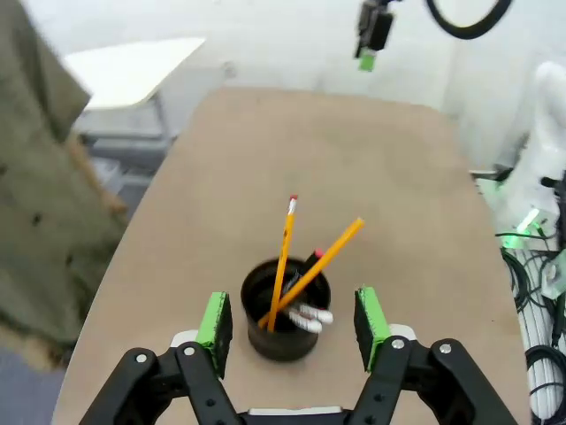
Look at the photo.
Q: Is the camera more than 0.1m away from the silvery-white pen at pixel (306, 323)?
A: yes
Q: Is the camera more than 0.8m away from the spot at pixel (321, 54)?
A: yes
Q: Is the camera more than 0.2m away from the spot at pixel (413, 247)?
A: yes
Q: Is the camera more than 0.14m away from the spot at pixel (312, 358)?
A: yes
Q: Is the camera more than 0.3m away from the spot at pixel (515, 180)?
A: yes
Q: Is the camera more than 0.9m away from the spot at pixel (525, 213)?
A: no
